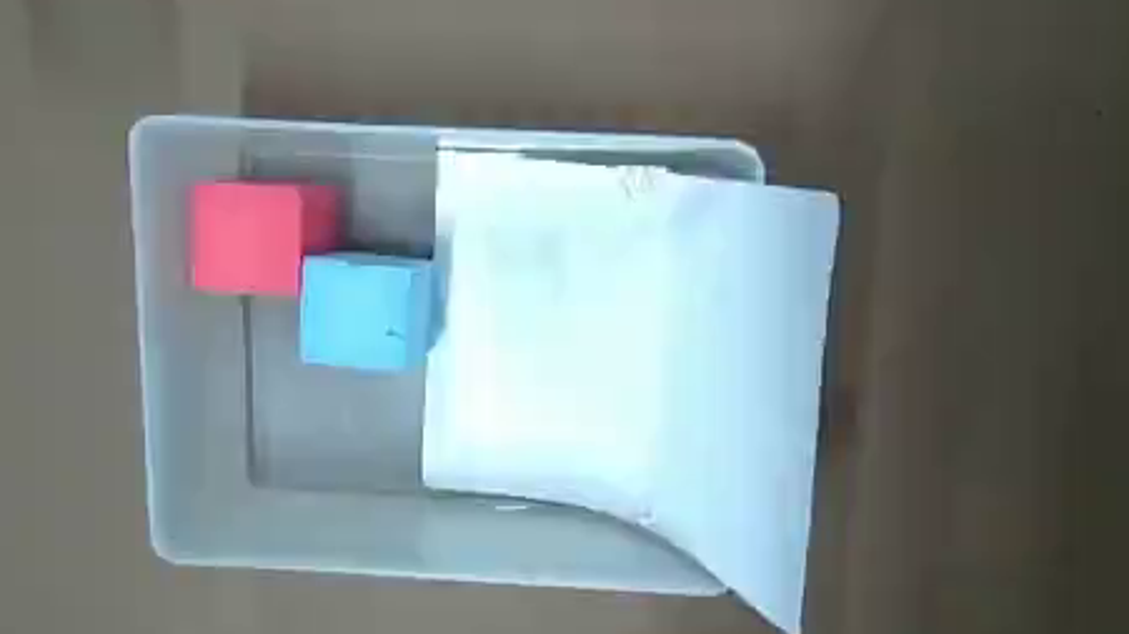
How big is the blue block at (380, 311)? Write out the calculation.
Real size ≈ 7.2 cm
Edges: (301, 311), (431, 311)
Size in pixels = 431 - 301 = 130 px
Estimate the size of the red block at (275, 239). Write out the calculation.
Real size ≈ 8.0 cm
Edges: (192, 236), (340, 242)
Size in pixels = sqrt((340 - 192)^2 + (242 - 236)^2) = 148 px
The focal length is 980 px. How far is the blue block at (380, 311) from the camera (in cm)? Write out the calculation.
Distance = focal length * real size / size in pixels = 980 * 7.2 / 130 = 54.3 cm
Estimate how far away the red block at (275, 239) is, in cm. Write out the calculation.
Distance = focal length * real size / size in pixels = 980 * 8.0 / 148 = 53.0 cm
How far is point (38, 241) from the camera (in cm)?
60.6
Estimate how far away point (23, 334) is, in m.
0.618
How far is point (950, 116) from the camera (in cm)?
57.6
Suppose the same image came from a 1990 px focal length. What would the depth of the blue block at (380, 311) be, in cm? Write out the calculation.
Distance = focal length * real size / size in pixels = 1990 * 7.2 / 130 = 110.2 cm
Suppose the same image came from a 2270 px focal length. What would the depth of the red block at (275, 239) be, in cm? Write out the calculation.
Distance = focal length * real size / size in pixels = 2270 * 8.0 / 148 = 122.7 cm
